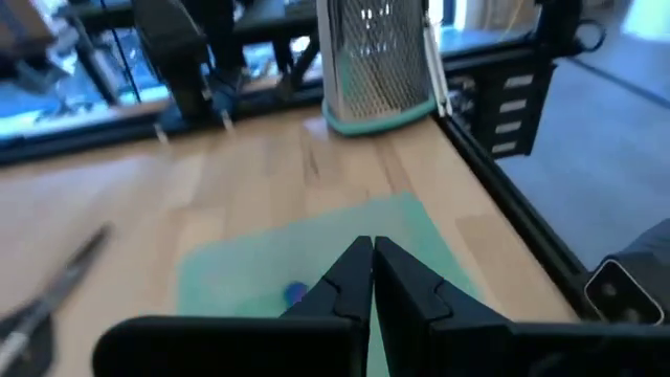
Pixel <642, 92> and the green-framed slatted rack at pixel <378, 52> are 2452 millimetres apart.
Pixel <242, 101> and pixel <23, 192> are 345 millimetres apart.
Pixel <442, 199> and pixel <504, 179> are 71 millimetres apart.
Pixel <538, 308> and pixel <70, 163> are 661 millimetres apart.
